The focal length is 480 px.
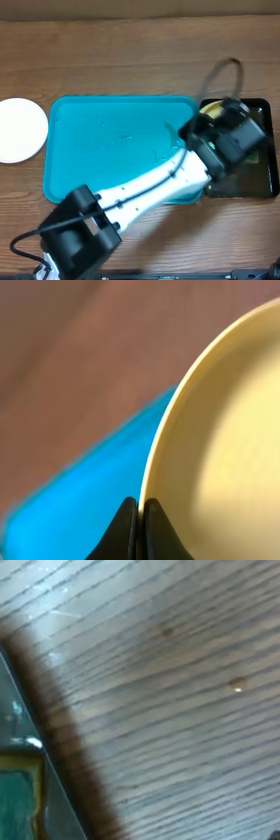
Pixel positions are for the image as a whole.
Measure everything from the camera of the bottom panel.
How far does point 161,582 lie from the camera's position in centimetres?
26.5

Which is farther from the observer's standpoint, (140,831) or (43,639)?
(140,831)

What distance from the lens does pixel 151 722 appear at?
284 mm

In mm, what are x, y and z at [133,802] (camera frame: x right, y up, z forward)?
(-5, -61, 296)

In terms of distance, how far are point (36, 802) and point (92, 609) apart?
0.366 feet

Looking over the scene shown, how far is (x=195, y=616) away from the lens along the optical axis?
0.886ft

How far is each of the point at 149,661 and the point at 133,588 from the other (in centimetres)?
4.1

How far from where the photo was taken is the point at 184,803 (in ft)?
0.974

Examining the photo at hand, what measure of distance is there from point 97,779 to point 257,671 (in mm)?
108

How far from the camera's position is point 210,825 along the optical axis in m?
0.301

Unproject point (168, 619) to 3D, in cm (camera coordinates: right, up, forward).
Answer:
(1.5, 4.4, 27.0)

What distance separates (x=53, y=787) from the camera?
290 mm

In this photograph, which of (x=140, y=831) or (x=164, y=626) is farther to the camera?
(x=140, y=831)

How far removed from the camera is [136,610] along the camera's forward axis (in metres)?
0.268

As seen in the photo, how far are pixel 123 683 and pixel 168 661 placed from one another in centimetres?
2.8

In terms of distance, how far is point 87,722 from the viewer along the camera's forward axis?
0.927 ft
